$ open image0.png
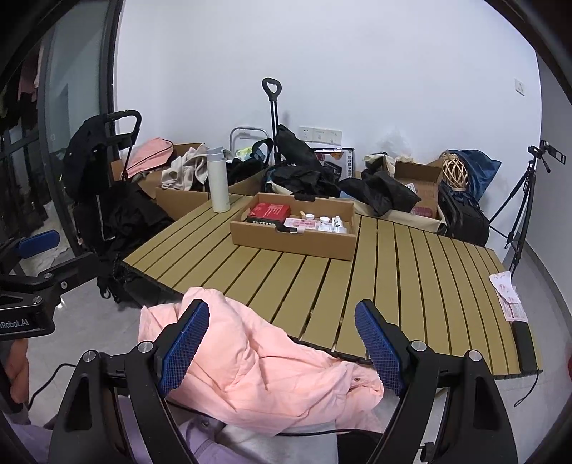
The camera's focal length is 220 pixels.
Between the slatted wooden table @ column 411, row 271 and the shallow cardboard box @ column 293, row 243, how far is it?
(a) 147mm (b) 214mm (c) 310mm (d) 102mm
(c)
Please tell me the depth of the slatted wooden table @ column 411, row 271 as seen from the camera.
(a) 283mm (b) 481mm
(b)
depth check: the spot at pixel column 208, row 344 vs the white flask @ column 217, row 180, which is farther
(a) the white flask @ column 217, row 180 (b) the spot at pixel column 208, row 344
(a)
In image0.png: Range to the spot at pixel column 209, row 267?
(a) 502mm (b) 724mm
(a)
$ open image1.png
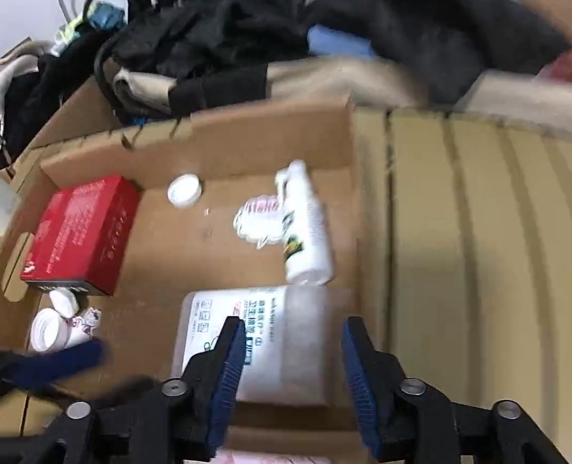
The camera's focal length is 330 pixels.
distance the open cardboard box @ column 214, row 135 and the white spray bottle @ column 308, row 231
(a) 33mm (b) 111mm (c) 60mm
(b)
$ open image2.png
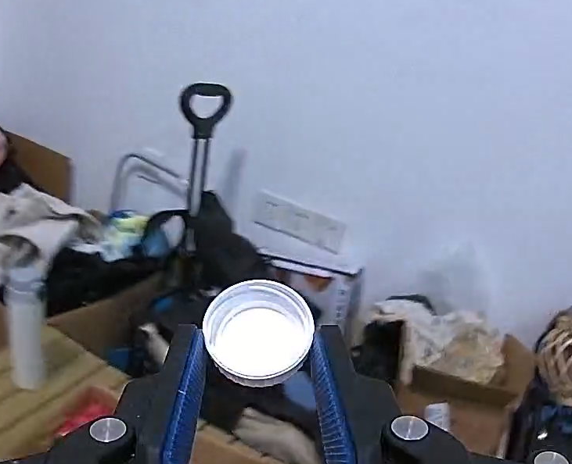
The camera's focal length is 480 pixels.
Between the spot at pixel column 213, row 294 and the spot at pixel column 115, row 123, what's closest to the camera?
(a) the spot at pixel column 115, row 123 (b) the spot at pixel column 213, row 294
(b)
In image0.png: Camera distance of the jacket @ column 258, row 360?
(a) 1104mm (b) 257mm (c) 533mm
(b)
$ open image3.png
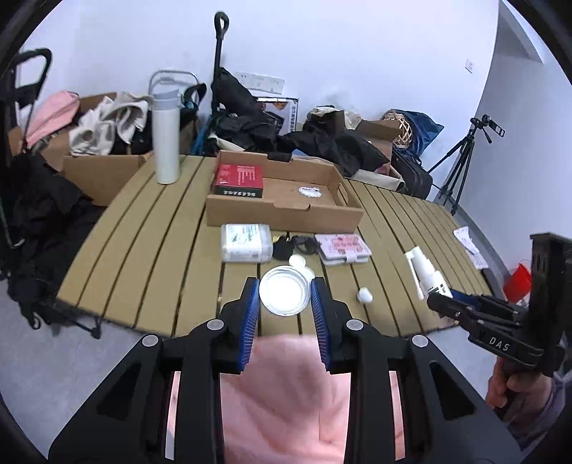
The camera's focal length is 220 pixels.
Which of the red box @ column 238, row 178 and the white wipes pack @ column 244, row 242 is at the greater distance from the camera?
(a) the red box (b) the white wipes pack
(a)
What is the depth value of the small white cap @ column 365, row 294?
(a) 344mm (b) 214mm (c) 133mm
(a)
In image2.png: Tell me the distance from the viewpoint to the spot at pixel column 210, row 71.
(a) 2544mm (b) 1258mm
(b)
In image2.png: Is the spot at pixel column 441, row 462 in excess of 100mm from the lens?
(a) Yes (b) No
(b)
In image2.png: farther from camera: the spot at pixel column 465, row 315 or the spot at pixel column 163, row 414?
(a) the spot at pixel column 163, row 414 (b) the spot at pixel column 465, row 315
(b)
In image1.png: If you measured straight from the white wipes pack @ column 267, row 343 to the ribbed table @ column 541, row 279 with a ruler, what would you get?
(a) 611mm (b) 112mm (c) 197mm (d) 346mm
(c)
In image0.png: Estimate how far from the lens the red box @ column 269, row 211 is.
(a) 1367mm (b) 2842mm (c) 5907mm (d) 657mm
(d)
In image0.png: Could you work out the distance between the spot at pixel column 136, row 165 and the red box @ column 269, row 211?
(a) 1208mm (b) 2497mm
(a)
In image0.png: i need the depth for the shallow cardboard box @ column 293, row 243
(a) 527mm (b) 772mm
(a)
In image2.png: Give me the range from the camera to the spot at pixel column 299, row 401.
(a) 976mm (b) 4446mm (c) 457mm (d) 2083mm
(a)
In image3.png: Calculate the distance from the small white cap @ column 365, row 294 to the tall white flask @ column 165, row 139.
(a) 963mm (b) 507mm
(b)
